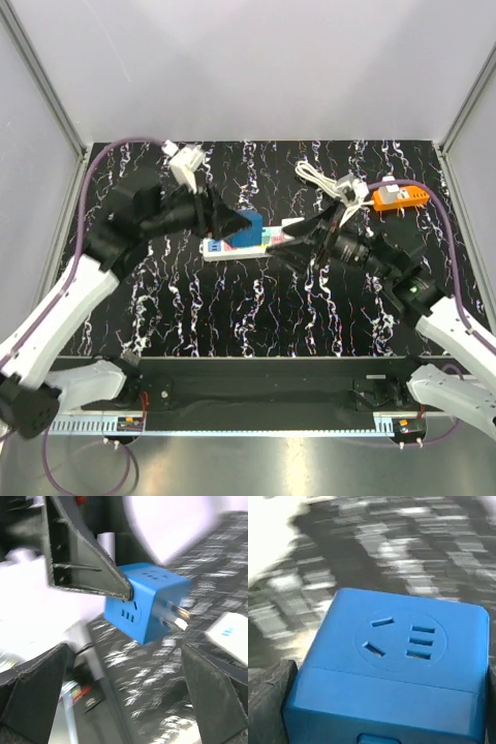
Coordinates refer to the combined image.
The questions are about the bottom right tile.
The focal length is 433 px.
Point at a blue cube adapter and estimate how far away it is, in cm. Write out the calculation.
Position in the image: (390, 702)
Edges: (291, 689), (484, 721)
Span in pixels = √((484 - 291)² + (721 - 689)²) = 196 px
Actual span ≈ 5.5 cm
Distance = focal length × actual span / span in pixels = 433 × 5.5 / 196 = 12.2 cm
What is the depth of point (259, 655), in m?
0.450
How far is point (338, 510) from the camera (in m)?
0.572
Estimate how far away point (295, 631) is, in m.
0.482
